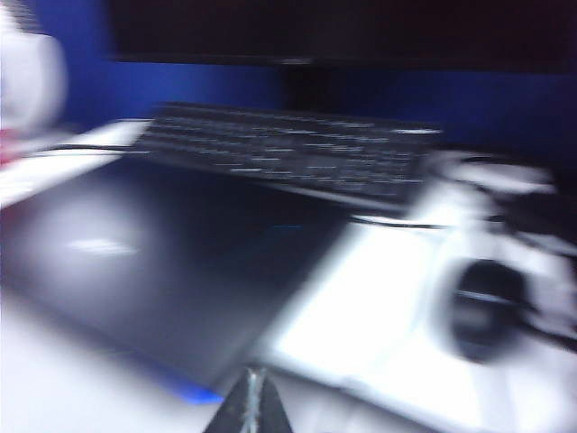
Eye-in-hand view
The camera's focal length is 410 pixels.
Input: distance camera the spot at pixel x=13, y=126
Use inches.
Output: approx. 27.2 inches
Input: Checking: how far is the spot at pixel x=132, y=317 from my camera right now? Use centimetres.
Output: approx. 28.6 centimetres
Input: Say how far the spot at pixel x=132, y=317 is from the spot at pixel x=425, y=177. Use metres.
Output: approx. 0.339 metres
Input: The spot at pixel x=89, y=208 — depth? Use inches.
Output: approx. 16.8 inches
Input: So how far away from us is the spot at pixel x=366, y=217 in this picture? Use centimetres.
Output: approx. 44.8 centimetres
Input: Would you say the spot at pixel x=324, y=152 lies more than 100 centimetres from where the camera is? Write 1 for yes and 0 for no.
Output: 0
